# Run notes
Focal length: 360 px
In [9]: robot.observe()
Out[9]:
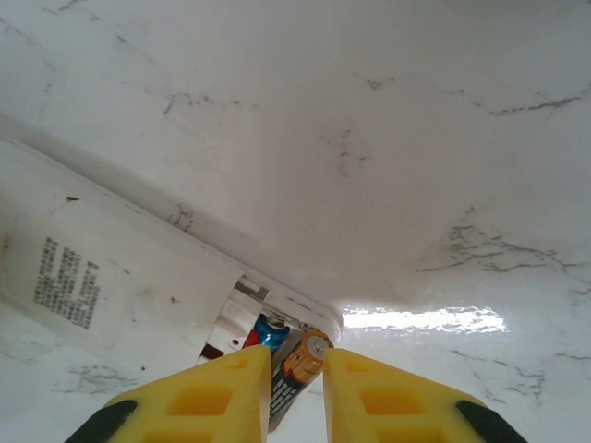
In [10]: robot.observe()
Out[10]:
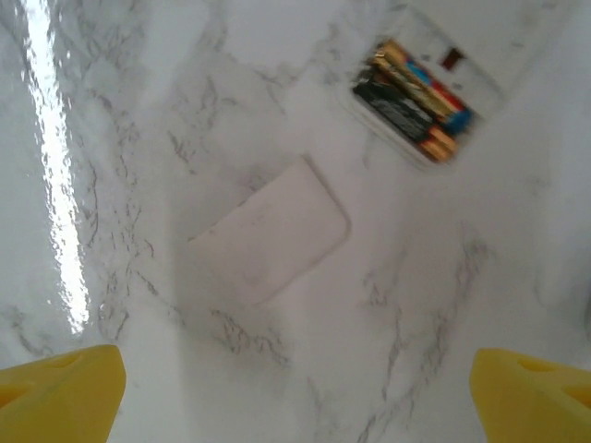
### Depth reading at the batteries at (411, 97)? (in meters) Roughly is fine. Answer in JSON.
{"estimate_m": 0.13}

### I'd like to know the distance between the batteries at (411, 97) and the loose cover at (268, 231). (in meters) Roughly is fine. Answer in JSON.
{"estimate_m": 0.07}

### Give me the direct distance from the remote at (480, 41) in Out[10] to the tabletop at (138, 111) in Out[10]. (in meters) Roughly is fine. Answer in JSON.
{"estimate_m": 0.13}

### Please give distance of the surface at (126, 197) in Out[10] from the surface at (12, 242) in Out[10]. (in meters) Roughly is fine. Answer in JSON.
{"estimate_m": 0.04}

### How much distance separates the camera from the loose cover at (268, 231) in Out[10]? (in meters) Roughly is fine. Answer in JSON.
{"estimate_m": 0.14}

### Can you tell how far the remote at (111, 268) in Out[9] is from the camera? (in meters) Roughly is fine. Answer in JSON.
{"estimate_m": 0.11}

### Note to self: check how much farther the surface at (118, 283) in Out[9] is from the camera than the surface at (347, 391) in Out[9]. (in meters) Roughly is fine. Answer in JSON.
{"estimate_m": 0.04}

